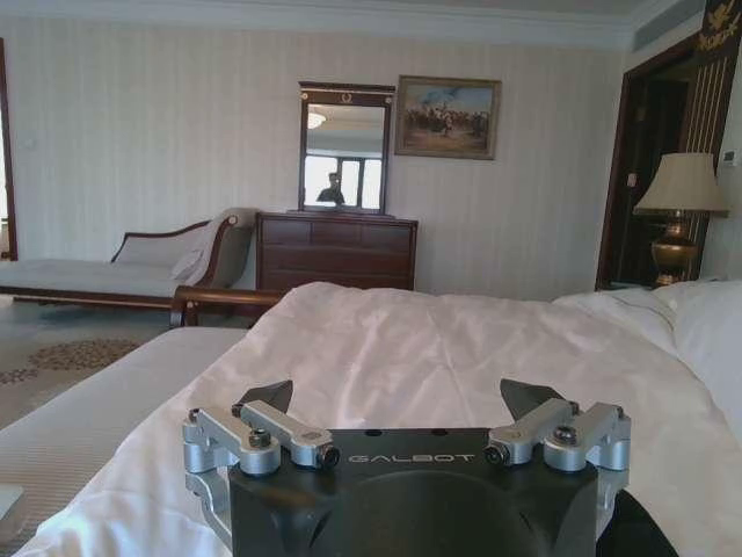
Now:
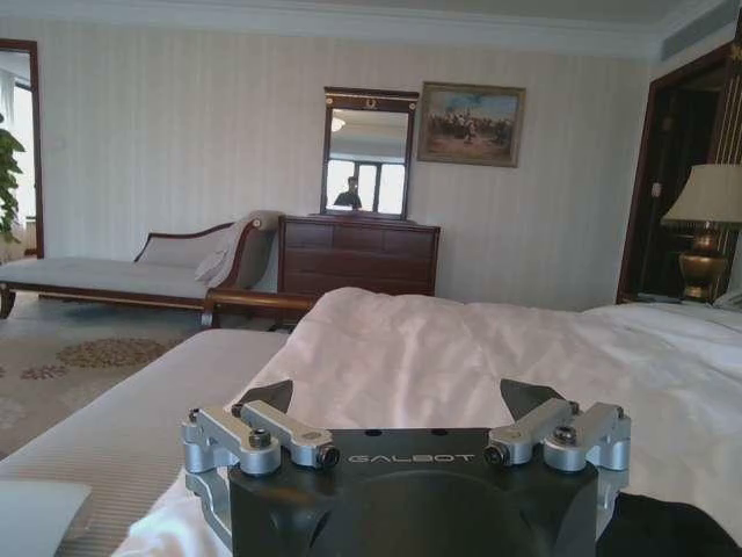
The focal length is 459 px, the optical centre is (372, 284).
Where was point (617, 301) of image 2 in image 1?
[594, 290]
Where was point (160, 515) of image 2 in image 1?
[67, 513]
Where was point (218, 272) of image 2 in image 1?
[195, 270]
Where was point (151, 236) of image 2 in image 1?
[127, 235]
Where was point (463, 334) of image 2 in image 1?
[424, 326]
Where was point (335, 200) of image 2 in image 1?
[318, 196]
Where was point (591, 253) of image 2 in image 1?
[570, 244]
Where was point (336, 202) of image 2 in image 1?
[319, 198]
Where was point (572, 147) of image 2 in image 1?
[548, 139]
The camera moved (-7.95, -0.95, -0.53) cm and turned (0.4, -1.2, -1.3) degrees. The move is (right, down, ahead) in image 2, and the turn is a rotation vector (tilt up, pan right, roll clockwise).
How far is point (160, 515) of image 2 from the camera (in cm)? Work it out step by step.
Match in image 1: (67, 513)
Lens distortion: small
With the camera's turn undone = (67, 513) rotated by (-0.4, 1.2, 1.3) degrees = (75, 507)
Parallax in x = 75 - 160 = -85 px
Pixels from centre = 75 - 372 = -297 px
Depth = (focal length * move right - pixels from centre * move ahead) / parallax = (459 * (-7.95) - (-297) * (-0.53)) / (-85) = (-3649.05 - 157.41) / (-85) = -3806.46 / (-85) = 44.8 cm
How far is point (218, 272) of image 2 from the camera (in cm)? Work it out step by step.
Match in image 1: (195, 270)
Lens distortion: small
With the camera's turn undone = (195, 270) rotated by (-0.4, 1.2, 1.3) degrees = (206, 269)
Parallax in x = 206 - 218 = -12 px
Pixels from centre = 206 - 372 = -166 px
Depth = (focal length * move right - pixels from centre * move ahead) / parallax = (459 * (-7.95) - (-166) * (-0.53)) / (-12) = (-3649.05 - 87.98) / (-12) = -3737.03 / (-12) = 311.4 cm
